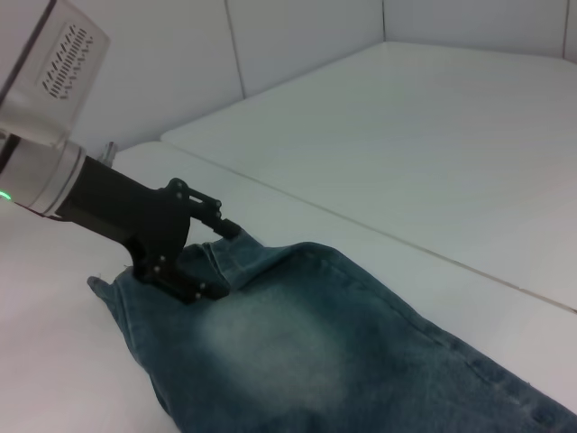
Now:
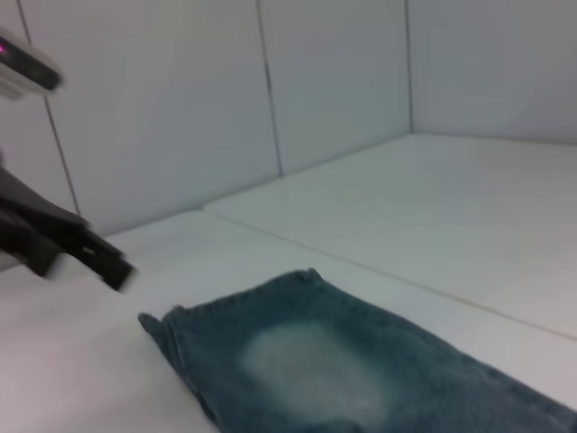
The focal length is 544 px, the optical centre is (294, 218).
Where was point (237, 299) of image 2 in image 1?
[194, 256]
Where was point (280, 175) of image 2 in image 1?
[243, 97]
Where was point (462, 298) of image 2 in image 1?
[429, 250]
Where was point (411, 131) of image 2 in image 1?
[384, 39]
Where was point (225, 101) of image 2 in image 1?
[176, 16]
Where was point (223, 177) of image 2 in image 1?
[180, 102]
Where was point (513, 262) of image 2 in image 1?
[484, 206]
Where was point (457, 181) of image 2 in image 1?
[431, 103]
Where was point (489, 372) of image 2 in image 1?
[452, 344]
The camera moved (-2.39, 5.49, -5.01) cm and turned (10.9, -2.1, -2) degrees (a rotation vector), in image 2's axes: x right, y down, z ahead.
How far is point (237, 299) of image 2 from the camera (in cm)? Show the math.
Match in image 1: (194, 256)
Lens distortion: small
Corrected for the turn = (194, 256) rotated by (-10.9, 2.1, 2) degrees = (209, 359)
Disparity in y = 359 - 299 = 60 px
Pixels from centre = 359 - 218 = 141 px
Depth = (focal length * move down - pixels from centre * move ahead) / disparity = (544 * 5.49 - 141 * (-5.01)) / 60 = (2986.56 - (-706.41)) / 60 = 3692.97 / 60 = 61.5 cm
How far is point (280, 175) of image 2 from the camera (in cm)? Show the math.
Match in image 1: (243, 97)
Lens distortion: small
Corrected for the turn = (243, 97) rotated by (-10.9, 2.1, 2) degrees = (266, 201)
Disparity in y = 201 - 175 = 26 px
Pixels from centre = 201 - 218 = -17 px
Depth = (focal length * move down - pixels from centre * move ahead) / disparity = (544 * 5.49 - (-17) * (-5.01)) / 26 = (2986.56 - 85.17) / 26 = 2901.39 / 26 = 111.6 cm
